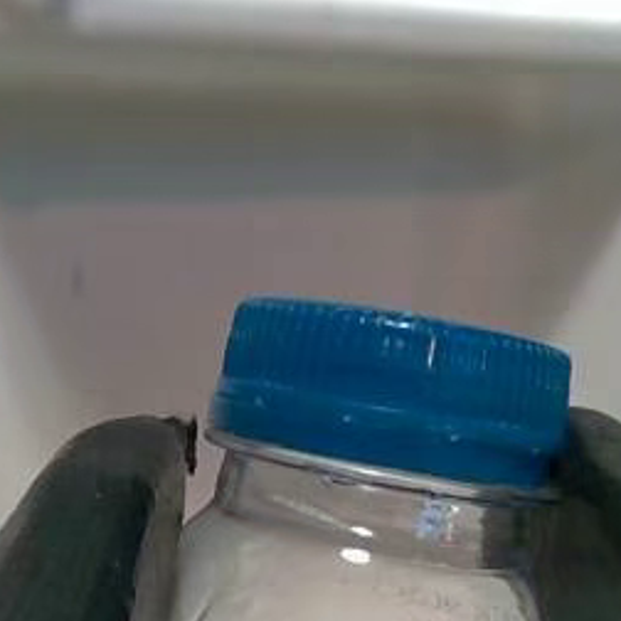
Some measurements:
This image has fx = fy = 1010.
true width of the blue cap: 1.3 centimetres
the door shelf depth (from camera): 19.5 centimetres
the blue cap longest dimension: 3.1 centimetres
